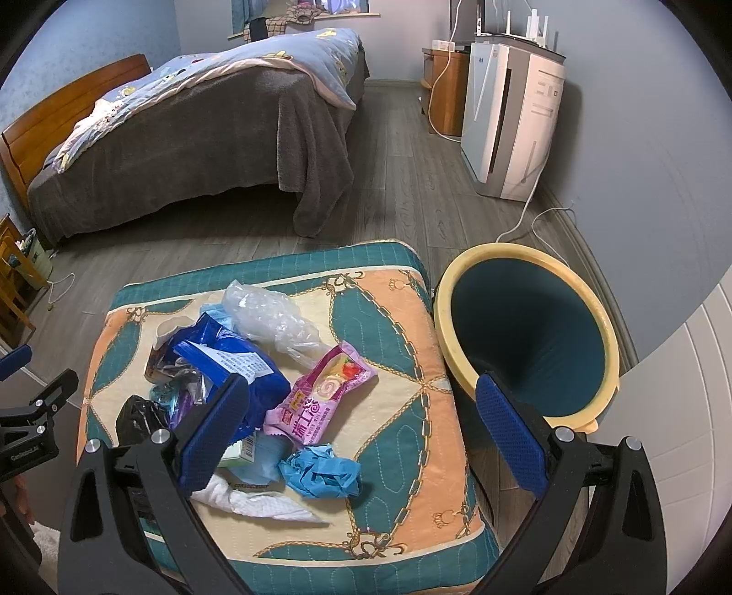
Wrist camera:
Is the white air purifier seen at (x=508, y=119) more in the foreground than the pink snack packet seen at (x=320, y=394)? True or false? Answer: false
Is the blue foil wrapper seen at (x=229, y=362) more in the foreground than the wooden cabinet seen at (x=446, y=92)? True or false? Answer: true
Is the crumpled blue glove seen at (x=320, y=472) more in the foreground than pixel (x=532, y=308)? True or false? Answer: true
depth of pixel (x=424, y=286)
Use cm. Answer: Its depth is about 36.2 cm.
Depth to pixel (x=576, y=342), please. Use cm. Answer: 32.5 cm or so.
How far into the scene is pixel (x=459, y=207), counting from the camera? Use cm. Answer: It's 86.5 cm away.
